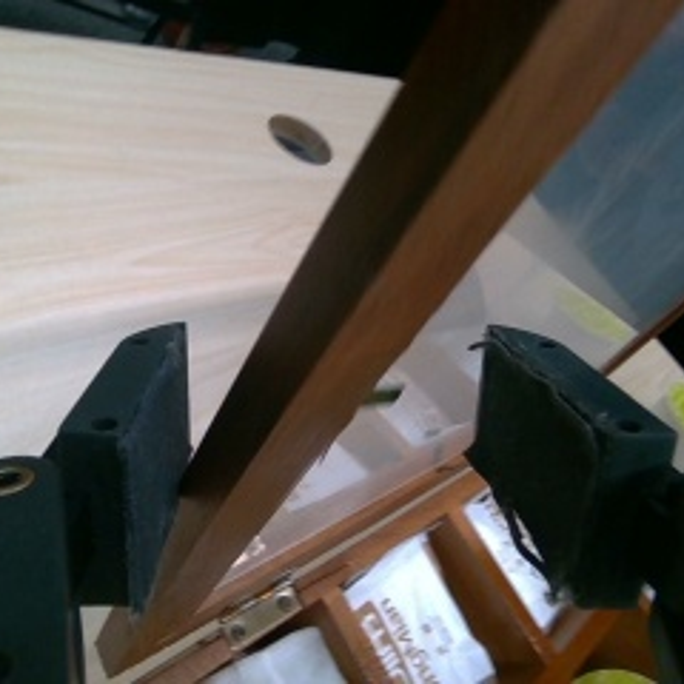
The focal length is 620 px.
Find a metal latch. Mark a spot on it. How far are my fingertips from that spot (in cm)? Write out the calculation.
Where the fingertips would meet: at (337, 383), depth ≈ 11.4 cm
Metal latch: at (275, 605), depth ≈ 16.7 cm
Forward = object depth − fingertip depth = 16.7 − 11.4 = 5.3 cm
Right of the fingertips ≈ -1.2 cm
Down from the fingertips ≈ 6.4 cm
Distance = √(forward² + right² + down²) = √(5.3² + (-1.2)² + 6.4²) = 8.4 cm
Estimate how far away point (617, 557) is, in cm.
7.5
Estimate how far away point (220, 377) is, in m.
0.269
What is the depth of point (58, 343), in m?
0.240
